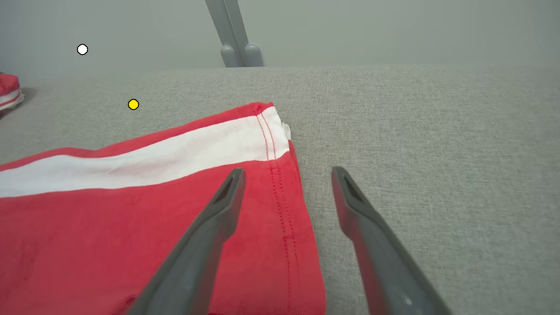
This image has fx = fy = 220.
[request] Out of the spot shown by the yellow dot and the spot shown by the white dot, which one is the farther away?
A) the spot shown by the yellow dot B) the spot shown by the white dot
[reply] B
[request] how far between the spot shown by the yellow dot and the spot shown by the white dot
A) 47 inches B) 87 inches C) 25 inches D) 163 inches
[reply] C
